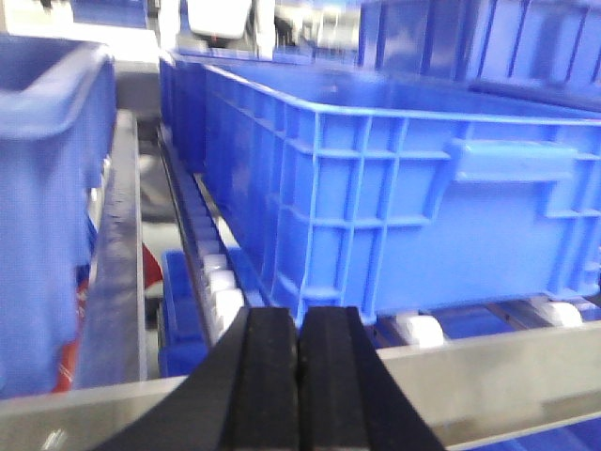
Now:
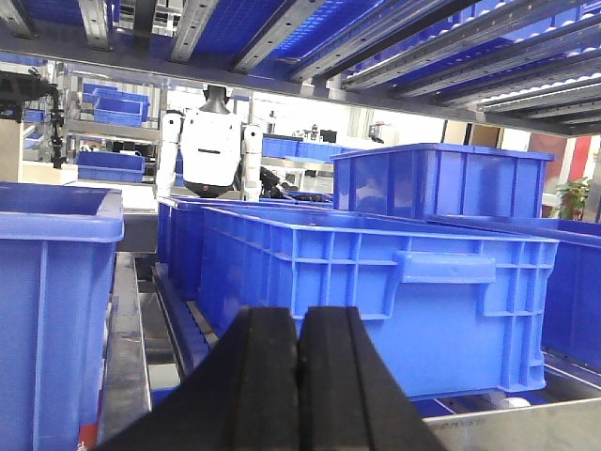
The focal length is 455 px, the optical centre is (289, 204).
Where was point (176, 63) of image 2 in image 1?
out of view
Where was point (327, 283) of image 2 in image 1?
[357, 183]
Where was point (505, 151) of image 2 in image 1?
[574, 1]
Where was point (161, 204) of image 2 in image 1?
[160, 58]
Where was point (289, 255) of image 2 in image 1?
[309, 144]
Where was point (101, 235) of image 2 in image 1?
[34, 128]
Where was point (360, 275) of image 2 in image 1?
[400, 172]
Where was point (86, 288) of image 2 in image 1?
[28, 201]
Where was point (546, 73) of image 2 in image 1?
out of view
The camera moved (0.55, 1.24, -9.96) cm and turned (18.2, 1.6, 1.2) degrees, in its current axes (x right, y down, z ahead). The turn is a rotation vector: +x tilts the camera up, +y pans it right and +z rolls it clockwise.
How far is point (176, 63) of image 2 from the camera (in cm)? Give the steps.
Match in image 1: out of view, so can't triangulate
Estimated depth ≈ 110.9 cm
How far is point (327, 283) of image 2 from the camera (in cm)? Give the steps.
Match in image 1: (357, 183)
Lens distortion: small
Without the rotation = (357, 183) rotated by (-18.2, -1.6, -1.2) degrees = (347, 329)
Shift in y = 329 − 283 = 46 px
Pixels from centre = 329 − 204 = 125 px
Depth = (focal length × move down − pixels from centre × move ahead) ÷ shift = (455 × 1.24 − 125 × (-9.96)) ÷ 46 = (564.2 − (-1245)) ÷ 46 = 1809.2 ÷ 46 = 39.3 cm
